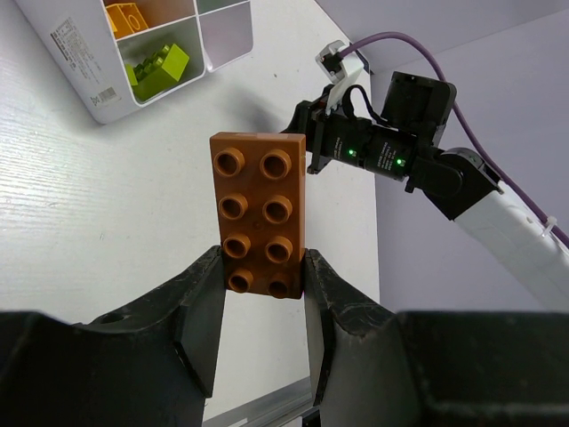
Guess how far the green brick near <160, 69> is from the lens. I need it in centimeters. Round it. Somewhere near 31 cm.
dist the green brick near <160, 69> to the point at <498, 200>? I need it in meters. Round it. It comes to 0.35 m.
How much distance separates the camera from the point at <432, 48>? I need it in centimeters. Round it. Roughly 84 cm from the viewpoint.
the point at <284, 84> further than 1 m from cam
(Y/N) N.
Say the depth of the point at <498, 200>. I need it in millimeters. 354 mm, roughly.
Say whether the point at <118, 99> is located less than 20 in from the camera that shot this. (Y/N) Y.
